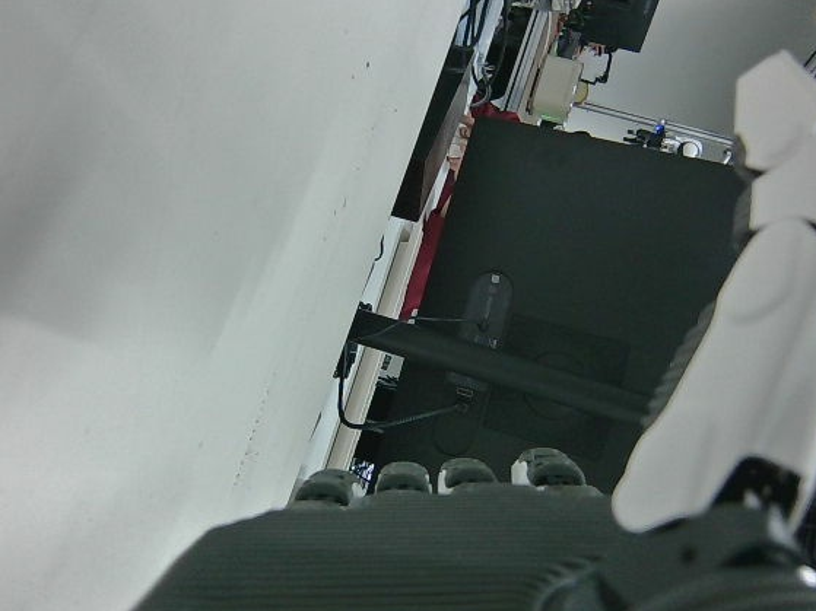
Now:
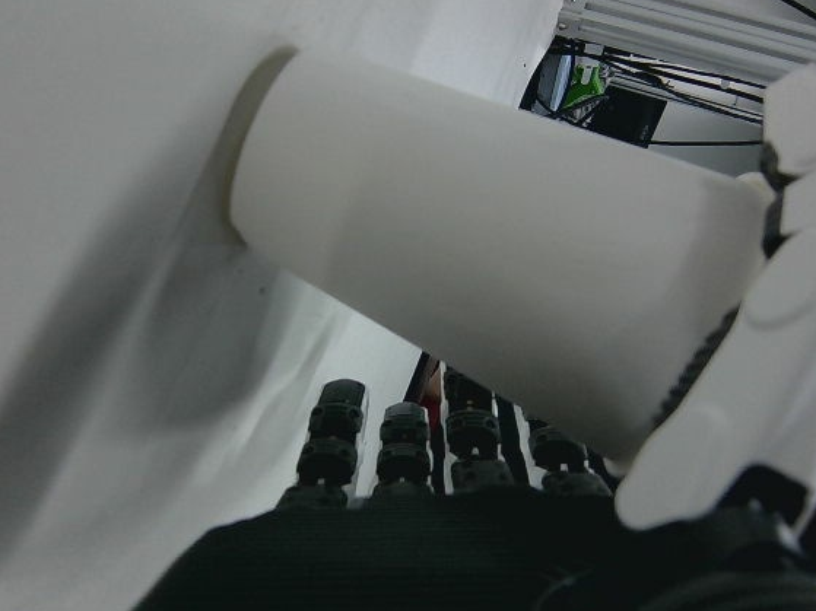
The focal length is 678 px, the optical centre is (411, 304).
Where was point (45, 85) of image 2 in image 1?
out of view
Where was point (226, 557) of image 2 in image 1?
on the gripper
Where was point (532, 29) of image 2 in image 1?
out of view
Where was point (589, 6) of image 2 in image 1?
out of view
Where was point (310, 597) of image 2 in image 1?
on the gripper
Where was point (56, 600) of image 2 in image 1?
out of view
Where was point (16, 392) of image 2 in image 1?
out of view
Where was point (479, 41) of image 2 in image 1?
out of view
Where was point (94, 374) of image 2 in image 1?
out of view
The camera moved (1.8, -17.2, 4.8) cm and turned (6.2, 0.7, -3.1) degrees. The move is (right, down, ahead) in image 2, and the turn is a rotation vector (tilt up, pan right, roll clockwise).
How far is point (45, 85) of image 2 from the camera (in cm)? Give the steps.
In image 1: out of view, so can't triangulate
Depth by eye ≈ 9.2 cm
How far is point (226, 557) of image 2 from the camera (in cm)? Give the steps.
In image 1: it moves with the camera, so can't triangulate
Depth by eye ≈ 9.0 cm
